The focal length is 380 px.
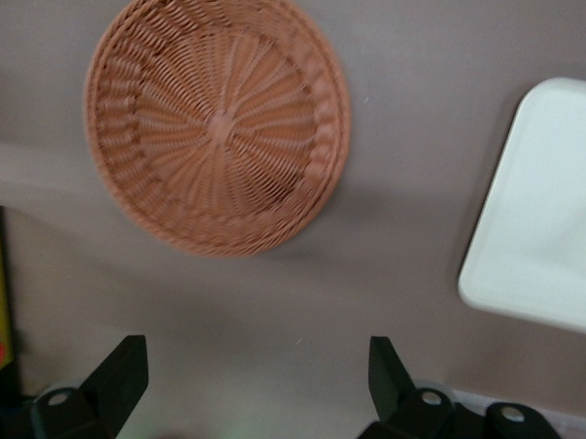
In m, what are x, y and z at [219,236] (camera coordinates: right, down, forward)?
(-0.088, 0.020, 0.448)

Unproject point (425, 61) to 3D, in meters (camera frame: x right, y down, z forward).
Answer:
(0.142, -0.170, 0.405)

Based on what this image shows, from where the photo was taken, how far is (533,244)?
0.44 meters

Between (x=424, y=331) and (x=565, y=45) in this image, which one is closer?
(x=565, y=45)

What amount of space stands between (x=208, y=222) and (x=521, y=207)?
36.9 centimetres

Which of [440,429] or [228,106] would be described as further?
[228,106]

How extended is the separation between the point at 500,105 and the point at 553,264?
7.86 inches

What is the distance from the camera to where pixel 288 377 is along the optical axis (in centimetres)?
54.3

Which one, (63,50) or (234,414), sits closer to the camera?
(63,50)

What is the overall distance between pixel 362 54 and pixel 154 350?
49.5 centimetres

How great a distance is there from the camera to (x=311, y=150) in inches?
16.99

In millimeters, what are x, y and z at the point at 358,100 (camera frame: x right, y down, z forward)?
(73, -134, 424)

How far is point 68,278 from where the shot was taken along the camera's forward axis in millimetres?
545

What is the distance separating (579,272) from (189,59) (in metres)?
0.52

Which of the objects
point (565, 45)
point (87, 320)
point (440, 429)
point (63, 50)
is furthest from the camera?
point (87, 320)

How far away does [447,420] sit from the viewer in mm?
96

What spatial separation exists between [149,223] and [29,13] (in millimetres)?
291

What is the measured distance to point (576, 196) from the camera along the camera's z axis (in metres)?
0.42

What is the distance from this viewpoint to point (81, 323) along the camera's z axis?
56.6cm

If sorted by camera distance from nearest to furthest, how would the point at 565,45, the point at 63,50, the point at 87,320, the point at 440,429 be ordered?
the point at 440,429 < the point at 565,45 < the point at 63,50 < the point at 87,320

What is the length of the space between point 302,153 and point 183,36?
7.35 inches

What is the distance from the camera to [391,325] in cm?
49.9

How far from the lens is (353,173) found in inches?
17.65
